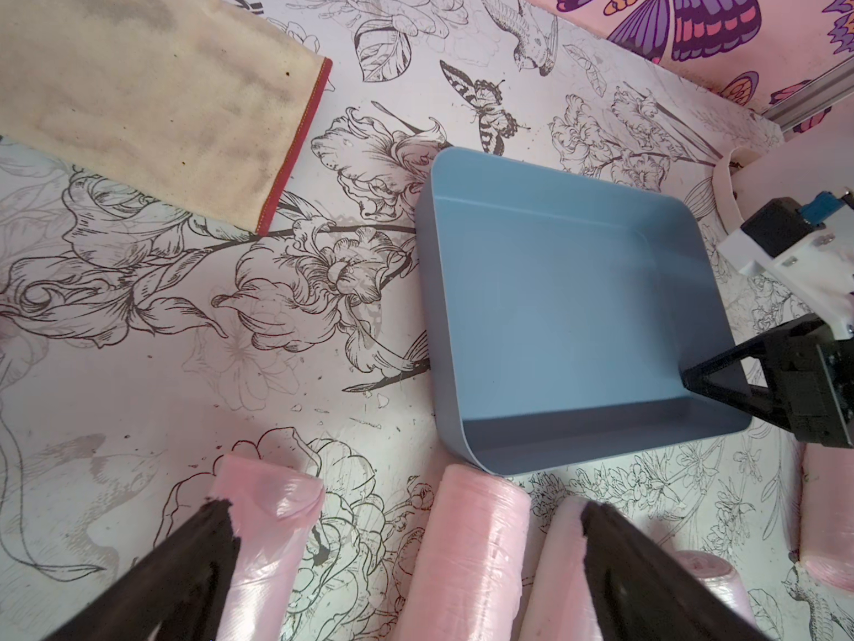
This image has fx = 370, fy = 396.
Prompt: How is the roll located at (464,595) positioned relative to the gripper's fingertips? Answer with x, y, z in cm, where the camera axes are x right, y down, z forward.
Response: (2.3, 6.4, 6.6)

